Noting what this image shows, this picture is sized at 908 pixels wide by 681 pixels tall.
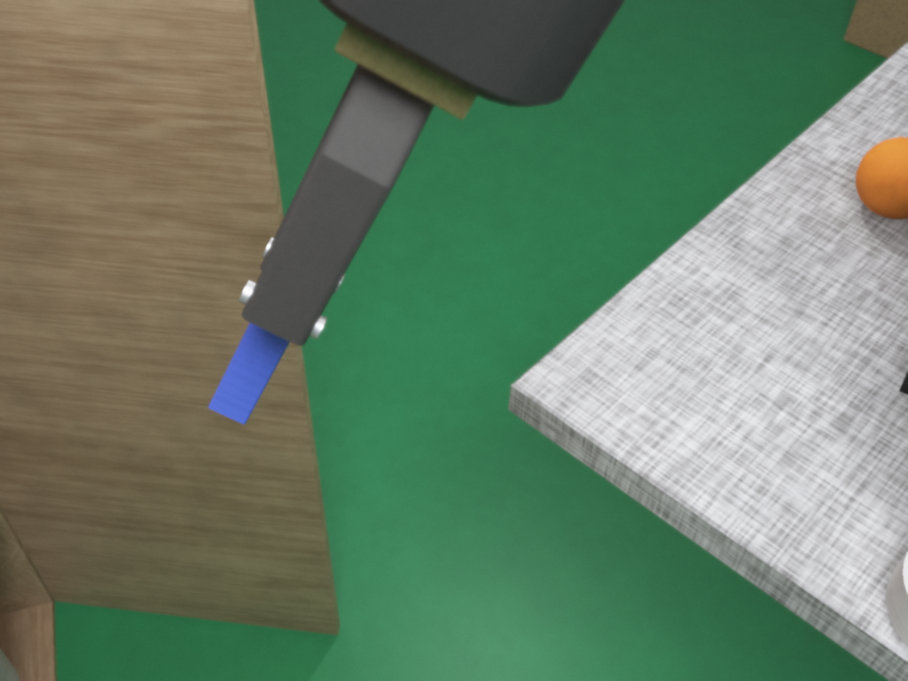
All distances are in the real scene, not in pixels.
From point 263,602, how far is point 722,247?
752mm

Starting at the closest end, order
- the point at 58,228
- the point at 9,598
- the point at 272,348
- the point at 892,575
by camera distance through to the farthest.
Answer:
the point at 272,348
the point at 892,575
the point at 58,228
the point at 9,598

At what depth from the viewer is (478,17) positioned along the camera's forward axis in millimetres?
139

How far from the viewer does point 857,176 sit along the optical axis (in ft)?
2.529

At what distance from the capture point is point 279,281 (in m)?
0.179

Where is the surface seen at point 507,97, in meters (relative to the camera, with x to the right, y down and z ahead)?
(0.008, -0.036, 0.147)

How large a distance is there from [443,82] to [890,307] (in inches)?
25.38

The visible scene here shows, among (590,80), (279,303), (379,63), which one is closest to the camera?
(379,63)

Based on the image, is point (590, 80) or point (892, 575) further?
point (590, 80)

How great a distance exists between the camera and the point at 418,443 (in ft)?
4.832

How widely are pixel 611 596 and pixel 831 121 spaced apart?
703mm

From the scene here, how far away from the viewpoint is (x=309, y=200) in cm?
16.5

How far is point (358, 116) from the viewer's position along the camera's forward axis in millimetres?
158

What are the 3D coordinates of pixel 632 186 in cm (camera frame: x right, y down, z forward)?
(34.0, -29.2, 188.8)

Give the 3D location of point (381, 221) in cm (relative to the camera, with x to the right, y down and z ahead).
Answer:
(-13.1, -21.7, 180.6)

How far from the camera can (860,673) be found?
49.14 inches

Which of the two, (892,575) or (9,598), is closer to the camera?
(892,575)

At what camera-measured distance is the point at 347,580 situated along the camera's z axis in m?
1.320

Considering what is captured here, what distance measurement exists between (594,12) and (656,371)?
0.543 m

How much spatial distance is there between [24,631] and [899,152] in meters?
1.130

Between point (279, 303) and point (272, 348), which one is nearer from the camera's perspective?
point (279, 303)

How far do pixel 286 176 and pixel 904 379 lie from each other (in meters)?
1.416

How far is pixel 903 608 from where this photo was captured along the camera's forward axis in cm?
53.1
